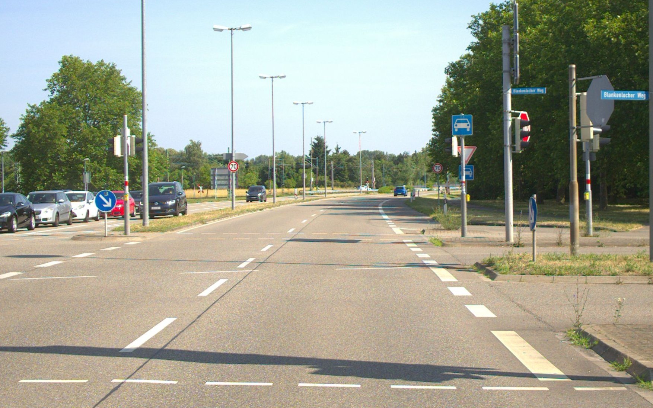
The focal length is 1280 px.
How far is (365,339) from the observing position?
12.7m

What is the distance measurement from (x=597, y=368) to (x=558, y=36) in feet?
192

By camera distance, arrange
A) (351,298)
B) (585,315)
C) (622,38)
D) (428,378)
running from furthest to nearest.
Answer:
(622,38)
(351,298)
(585,315)
(428,378)

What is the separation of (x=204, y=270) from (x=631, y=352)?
12.2 metres

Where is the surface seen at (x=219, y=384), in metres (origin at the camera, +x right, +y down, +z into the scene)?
(-0.82, 1.37, 9.76)

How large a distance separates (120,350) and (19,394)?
2396mm

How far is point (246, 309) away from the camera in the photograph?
15.6m

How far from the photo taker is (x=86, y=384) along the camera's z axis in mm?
9662

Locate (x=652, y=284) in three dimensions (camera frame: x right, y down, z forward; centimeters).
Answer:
(500, 123, 1956)

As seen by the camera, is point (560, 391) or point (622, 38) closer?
point (560, 391)

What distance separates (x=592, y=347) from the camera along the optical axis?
40.1ft

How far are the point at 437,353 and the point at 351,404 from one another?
296cm

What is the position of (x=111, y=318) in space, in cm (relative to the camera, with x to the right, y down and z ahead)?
(-244, 130, 1447)

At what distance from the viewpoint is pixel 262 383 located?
387 inches

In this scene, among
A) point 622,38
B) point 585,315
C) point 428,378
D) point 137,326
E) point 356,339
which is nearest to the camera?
point 428,378

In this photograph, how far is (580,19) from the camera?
2638 inches

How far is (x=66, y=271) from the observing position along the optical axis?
2204 centimetres

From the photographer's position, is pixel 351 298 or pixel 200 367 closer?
pixel 200 367

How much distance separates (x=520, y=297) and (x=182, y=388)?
8.86 metres

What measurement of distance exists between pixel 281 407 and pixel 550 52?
6134 cm

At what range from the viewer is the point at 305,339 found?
12.7 m

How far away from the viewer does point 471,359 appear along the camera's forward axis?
11474 mm
